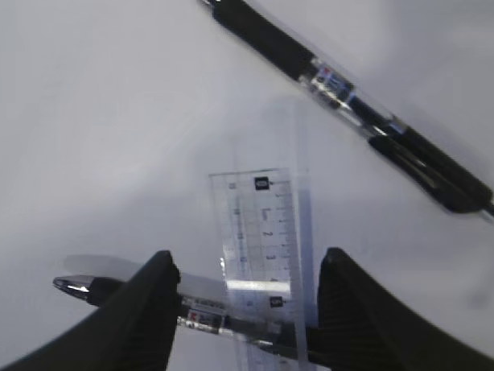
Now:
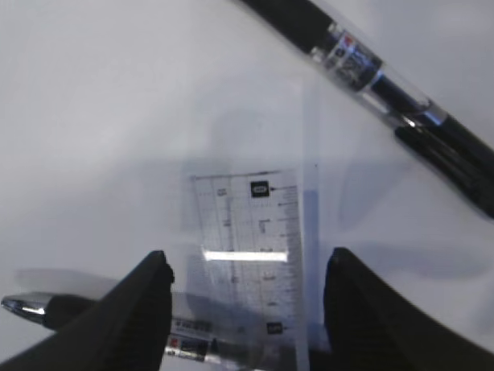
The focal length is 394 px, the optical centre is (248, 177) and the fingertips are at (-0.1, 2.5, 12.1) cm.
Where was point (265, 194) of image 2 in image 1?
[266, 187]
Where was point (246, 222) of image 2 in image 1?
[252, 210]
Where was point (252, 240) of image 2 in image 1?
[257, 225]
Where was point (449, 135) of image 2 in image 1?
[410, 143]
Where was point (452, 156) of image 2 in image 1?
[414, 159]
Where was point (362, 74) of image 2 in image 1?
[338, 95]
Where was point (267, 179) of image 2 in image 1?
[267, 175]
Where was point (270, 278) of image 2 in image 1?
[271, 257]
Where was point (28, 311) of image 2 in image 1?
[73, 289]
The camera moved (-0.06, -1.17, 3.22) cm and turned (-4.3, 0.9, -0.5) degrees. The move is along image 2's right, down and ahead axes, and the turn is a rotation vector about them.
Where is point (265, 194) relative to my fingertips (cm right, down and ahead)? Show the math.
In image 1: (266, 187)
Lens distortion: small
Corrected for the turn = (266, 187) rotated by (4.3, -0.9, 0.5) degrees = (260, 158)
Disparity in y = 158 − 194 = -36 px
Pixels from centre = 158 − 177 = -19 px
Depth = (focal length × move down − pixels from centre × move ahead) ÷ disparity = (394 × (-1.17) − (-19) × 3.22) ÷ (-36) = (-460.98 − (-61.18)) ÷ (-36) = -399.8 ÷ (-36) = 11.1 cm
Right of the camera = (x − centre x) × depth ÷ focal length = (265 − 248) × 11.1 ÷ 394 = 0.5 cm
Down from the camera = (y − centre y) × depth ÷ focal length = (194 − 177) × 11.1 ÷ 394 = 0.5 cm
From the fingertips = (right, down, depth) − fingertips = (0.5, 0.5, 11.1) − (-0.1, 2.5, 12.1) = (0.6, -2.0, -1.0) cm
Between the fingers? no
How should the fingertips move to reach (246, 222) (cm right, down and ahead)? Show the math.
In image 1: (252, 210)
Lens distortion: small
Corrected for the turn = (252, 210) rotated by (4.3, -0.9, 0.5) degrees = (246, 180)
Disparity in y = 180 − 222 = -42 px
Pixels from centre = 180 − 177 = 3 px
Depth = (focal length × move down − pixels from centre × move ahead) ÷ disparity = (394 × (-1.17) − 3 × 3.22) ÷ (-42) = (-460.98 − 9.66) ÷ (-42) = -470.64 ÷ (-42) = 11.2 cm
Right of the camera = (x − centre x) × depth ÷ focal length = (246 − 248) × 11.2 ÷ 394 = -0.1 cm
Down from the camera = (y − centre y) × depth ÷ focal length = (222 − 177) × 11.2 ÷ 394 = 1.3 cm
From the fingertips = (right, down, depth) − fingertips = (-0.1, 1.3, 11.2) − (-0.1, 2.5, 12.1) = (0.0, -1.2, -0.9) cm
Between the fingers? maybe
